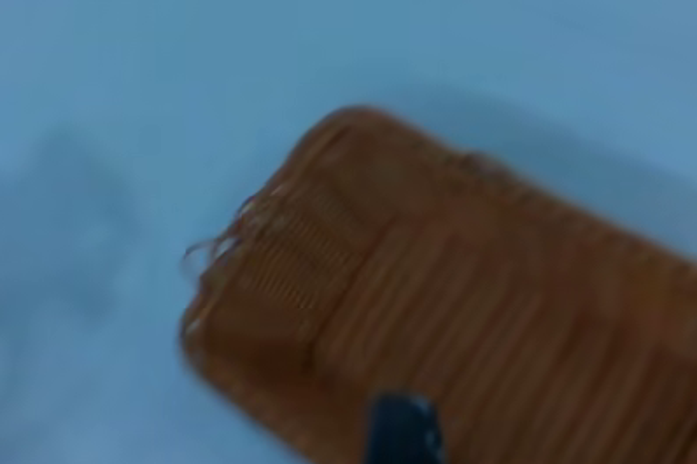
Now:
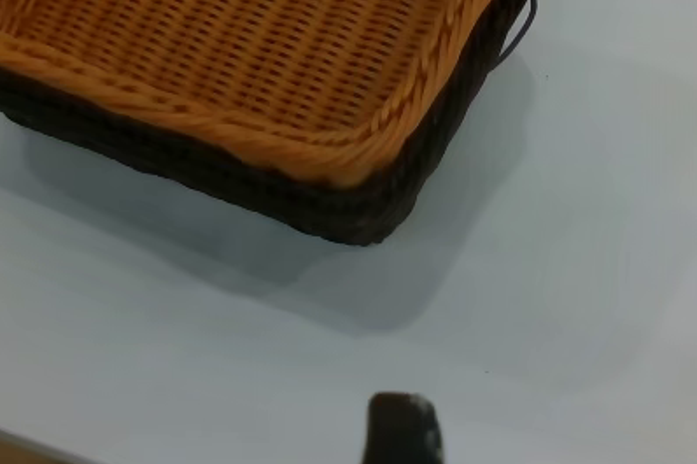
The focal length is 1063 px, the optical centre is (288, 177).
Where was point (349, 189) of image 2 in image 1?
out of view
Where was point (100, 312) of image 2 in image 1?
out of view
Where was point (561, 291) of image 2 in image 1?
out of view
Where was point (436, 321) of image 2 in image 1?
out of view
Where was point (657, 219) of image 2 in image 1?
out of view
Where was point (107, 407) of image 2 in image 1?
out of view
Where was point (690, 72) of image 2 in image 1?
out of view
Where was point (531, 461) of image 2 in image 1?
out of view
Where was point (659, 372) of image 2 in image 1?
out of view
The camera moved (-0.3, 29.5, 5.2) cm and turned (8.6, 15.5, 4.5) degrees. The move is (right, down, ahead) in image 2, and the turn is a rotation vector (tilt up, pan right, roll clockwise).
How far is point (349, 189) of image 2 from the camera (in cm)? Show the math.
Match in image 1: out of view, so can't triangulate
Estimated depth ≈ 45.0 cm
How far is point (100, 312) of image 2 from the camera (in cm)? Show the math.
Match in image 1: out of view, so can't triangulate
Estimated depth ≈ 53.4 cm
